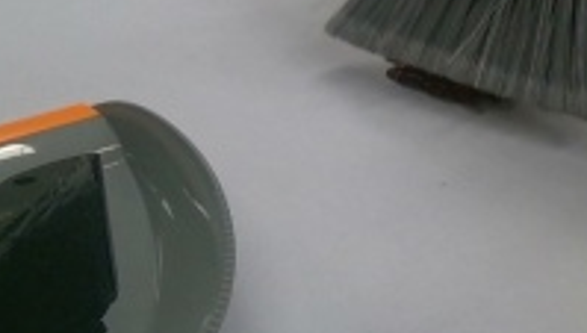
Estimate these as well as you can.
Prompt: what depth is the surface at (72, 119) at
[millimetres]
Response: Around 255 mm

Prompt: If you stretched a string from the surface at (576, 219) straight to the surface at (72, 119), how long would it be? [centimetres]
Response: Around 21.0 cm

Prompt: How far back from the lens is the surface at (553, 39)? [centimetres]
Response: Around 28.2 cm

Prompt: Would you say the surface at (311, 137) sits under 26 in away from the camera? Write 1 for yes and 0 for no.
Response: 1

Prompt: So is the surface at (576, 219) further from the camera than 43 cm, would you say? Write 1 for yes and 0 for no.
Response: 0

